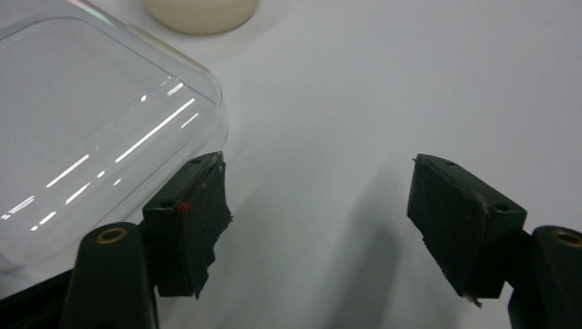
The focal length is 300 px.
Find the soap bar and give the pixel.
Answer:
(199,13)

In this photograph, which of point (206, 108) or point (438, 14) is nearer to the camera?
point (206, 108)

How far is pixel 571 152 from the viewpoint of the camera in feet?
0.47

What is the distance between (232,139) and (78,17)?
12.0 cm

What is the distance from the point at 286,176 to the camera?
12.6cm

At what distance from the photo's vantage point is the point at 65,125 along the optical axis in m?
0.13

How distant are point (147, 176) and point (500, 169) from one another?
155 millimetres

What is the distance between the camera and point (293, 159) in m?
0.13

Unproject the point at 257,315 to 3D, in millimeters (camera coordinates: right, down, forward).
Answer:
(-11, 51, 100)

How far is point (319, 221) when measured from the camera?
0.384 feet

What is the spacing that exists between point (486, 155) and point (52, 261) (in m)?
0.18

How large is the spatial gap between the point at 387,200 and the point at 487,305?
0.164 feet

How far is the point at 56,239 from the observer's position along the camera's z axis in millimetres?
105

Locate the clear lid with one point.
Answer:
(89, 137)

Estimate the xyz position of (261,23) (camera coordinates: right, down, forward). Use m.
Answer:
(-0.018, -0.084, 0.176)

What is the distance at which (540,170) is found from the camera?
0.447 feet

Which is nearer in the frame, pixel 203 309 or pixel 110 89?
pixel 203 309

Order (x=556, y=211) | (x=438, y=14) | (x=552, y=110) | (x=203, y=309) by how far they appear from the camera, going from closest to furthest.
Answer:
(x=203, y=309), (x=556, y=211), (x=552, y=110), (x=438, y=14)

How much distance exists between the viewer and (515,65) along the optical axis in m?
0.17
